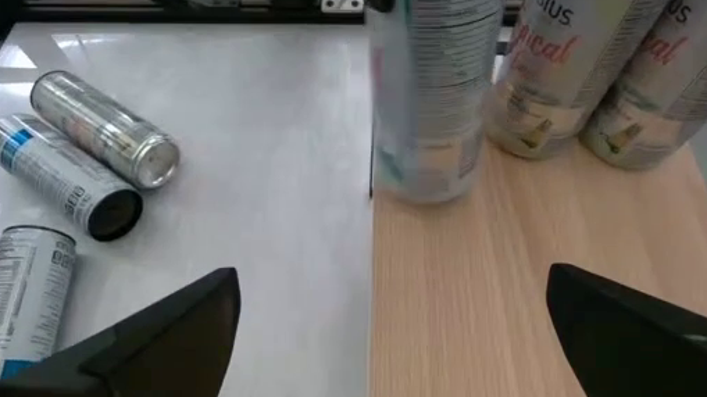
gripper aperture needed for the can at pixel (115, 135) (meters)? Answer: Maybe 0.053m.
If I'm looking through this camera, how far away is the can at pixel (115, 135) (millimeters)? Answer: 411mm.
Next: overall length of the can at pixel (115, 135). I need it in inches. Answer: close to 6.4in
